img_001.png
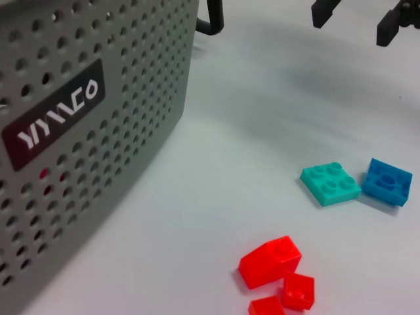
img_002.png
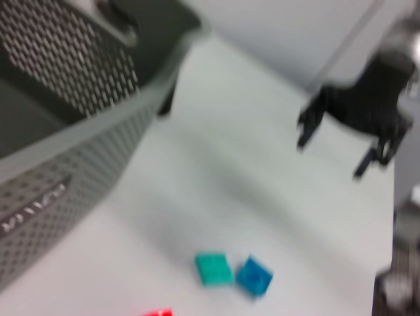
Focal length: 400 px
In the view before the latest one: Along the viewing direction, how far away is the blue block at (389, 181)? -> 30.3 cm
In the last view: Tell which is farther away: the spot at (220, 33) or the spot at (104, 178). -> the spot at (220, 33)
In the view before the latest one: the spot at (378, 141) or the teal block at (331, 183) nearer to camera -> the teal block at (331, 183)
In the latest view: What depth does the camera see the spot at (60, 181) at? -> 23.9 cm
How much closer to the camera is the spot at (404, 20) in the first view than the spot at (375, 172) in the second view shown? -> 43.2 cm
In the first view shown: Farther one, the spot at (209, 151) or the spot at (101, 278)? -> the spot at (209, 151)
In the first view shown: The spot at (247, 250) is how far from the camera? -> 25.0 cm
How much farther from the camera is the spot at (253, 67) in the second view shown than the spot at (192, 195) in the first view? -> 55.4 cm
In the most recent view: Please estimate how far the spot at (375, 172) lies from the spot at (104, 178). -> 55.5 cm
